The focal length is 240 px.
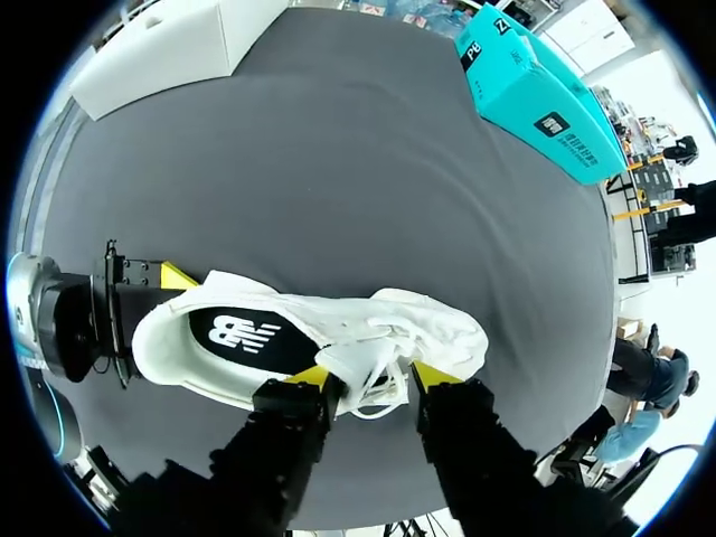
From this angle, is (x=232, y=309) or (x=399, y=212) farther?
(x=399, y=212)

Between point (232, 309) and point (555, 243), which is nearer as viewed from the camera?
point (232, 309)

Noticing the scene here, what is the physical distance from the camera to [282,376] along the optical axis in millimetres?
174

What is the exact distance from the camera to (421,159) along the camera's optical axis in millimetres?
259

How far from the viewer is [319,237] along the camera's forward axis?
0.222 m

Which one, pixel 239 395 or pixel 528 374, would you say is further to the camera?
pixel 528 374

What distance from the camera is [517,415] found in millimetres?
286

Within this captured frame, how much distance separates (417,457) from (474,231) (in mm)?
304

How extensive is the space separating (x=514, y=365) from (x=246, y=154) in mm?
441

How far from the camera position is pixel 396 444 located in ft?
0.755

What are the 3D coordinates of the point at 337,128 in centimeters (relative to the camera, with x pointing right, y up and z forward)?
(-4.4, 17.2, 23.3)

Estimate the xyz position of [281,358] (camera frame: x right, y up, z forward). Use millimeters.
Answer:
(-75, -67, 171)

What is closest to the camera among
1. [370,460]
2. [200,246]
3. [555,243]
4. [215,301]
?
[215,301]

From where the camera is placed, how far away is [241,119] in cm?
20.1

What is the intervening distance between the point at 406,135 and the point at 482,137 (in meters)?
0.141

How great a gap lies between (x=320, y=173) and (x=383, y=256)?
0.110 m

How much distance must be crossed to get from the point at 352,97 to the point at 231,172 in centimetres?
17.8

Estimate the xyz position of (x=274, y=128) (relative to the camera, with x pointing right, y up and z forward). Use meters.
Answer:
(-0.115, 0.169, 0.213)

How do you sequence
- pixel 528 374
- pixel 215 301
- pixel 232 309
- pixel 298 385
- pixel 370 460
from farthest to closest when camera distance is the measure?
pixel 528 374 → pixel 370 460 → pixel 232 309 → pixel 215 301 → pixel 298 385

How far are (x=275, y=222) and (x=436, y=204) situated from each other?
0.588ft

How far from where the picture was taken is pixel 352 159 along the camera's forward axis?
0.774 feet

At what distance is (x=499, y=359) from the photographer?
0.275 meters

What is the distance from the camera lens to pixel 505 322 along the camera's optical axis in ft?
0.918
